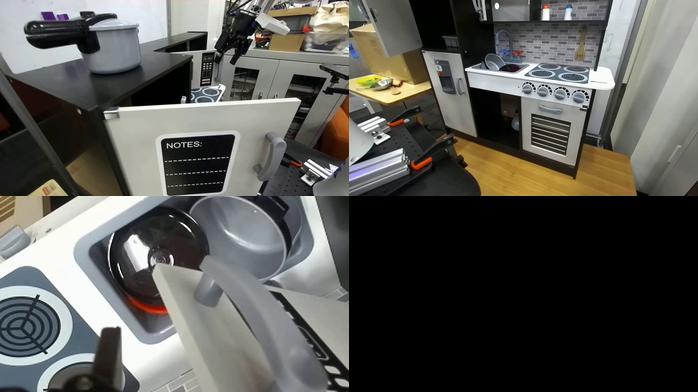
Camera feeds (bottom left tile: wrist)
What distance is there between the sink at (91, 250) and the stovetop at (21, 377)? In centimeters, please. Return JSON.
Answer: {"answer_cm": 19.8}
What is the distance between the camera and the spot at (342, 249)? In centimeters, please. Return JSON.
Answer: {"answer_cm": 54.3}
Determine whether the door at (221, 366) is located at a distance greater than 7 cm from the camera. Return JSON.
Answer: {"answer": true}
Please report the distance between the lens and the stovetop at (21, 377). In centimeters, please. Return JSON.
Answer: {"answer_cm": 53.9}
